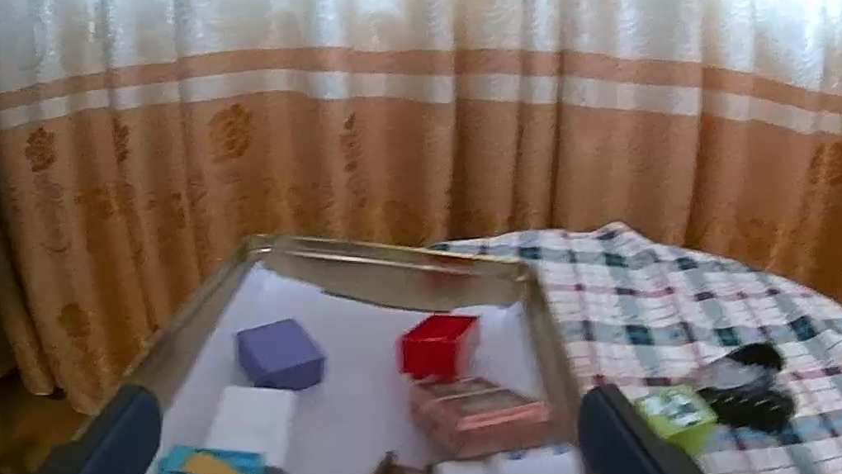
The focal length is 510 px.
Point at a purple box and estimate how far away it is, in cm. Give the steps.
Pixel: (280, 354)
Edge pixels: (239, 367), (320, 348)
Span in pixels = sqrt((320 - 239)^2 + (367 - 348)^2) = 83 px
Actual span ≈ 4.5 cm
Distance = focal length * actual span / span in pixels = 510 * 4.5 / 83 = 27.7 cm
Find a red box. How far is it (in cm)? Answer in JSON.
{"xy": [438, 346], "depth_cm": 25.1}
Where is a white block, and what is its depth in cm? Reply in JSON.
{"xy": [251, 418], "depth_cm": 21.3}
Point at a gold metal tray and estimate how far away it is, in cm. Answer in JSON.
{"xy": [383, 259], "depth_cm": 34.6}
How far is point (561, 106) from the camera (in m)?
0.574
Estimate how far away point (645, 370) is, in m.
0.288
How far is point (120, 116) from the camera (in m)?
0.693
